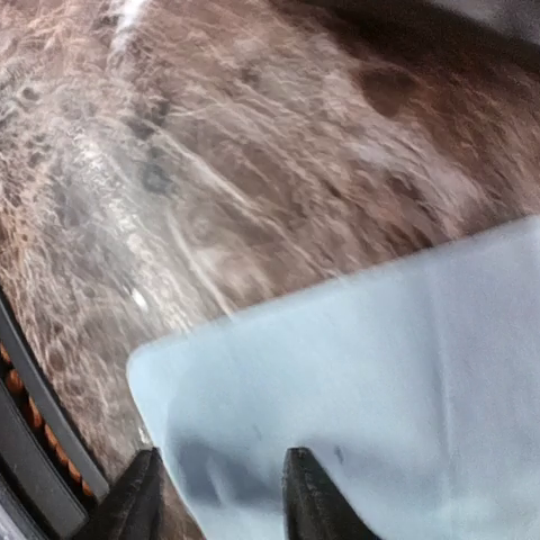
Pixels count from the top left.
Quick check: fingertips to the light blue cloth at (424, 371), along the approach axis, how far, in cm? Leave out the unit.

1.1

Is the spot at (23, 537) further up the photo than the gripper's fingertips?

no

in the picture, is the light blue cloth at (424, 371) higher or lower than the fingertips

higher

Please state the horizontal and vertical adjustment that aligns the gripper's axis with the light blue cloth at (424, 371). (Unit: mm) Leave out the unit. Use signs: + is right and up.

55, 21

